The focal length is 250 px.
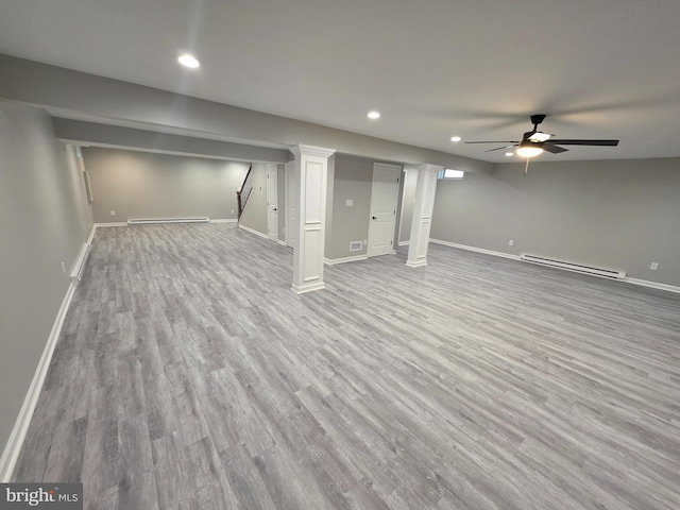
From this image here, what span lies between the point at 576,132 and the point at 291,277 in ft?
14.4

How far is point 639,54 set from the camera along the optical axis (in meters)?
1.38

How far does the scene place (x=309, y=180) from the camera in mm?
3641

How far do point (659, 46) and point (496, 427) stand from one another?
7.86 feet

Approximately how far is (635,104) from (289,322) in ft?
12.4

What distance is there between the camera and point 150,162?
7859 mm

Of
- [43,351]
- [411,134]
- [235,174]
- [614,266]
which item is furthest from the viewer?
[235,174]

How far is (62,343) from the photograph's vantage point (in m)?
2.37

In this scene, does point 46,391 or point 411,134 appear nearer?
point 46,391

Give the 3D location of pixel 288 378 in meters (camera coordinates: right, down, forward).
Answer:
(-0.43, 1.03, 2.11)

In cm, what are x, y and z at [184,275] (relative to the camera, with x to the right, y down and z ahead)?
(-260, 35, 422)

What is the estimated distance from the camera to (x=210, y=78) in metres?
2.04

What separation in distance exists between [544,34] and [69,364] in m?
3.96

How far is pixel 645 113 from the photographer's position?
2275 millimetres

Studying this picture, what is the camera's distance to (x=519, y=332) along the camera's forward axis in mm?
3055

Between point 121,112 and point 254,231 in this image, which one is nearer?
point 121,112

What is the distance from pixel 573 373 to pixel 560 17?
9.16ft

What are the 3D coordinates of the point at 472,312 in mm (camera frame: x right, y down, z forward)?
(1825, 799, 3480)

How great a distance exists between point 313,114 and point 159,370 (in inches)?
117

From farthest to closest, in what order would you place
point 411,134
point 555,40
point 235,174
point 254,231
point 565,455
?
1. point 235,174
2. point 254,231
3. point 411,134
4. point 565,455
5. point 555,40

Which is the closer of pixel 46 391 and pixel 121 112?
pixel 46 391

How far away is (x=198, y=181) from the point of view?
8734 mm

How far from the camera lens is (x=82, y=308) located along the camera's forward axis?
119 inches
